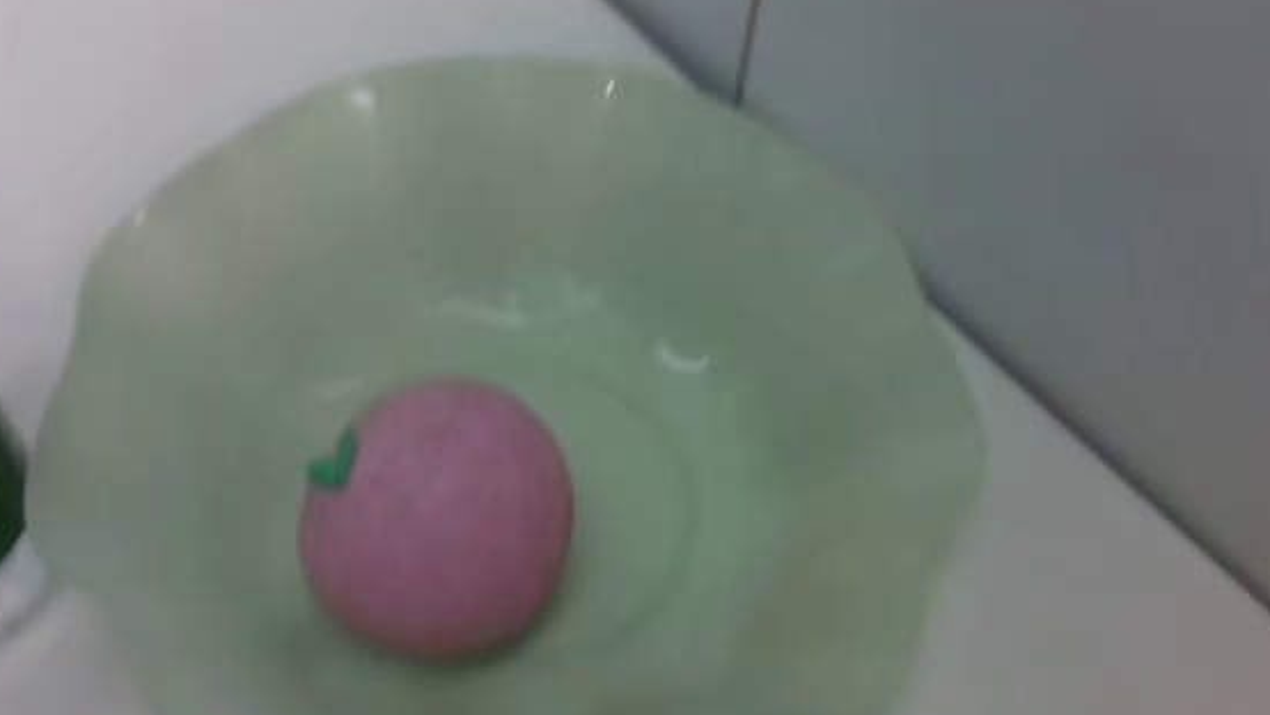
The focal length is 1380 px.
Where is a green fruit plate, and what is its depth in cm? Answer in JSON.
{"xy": [801, 347], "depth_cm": 37.6}
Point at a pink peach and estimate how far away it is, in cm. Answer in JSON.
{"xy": [436, 516], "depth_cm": 31.0}
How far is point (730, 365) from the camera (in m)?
0.391
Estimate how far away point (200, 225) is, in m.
0.348
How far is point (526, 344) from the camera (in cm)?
39.7
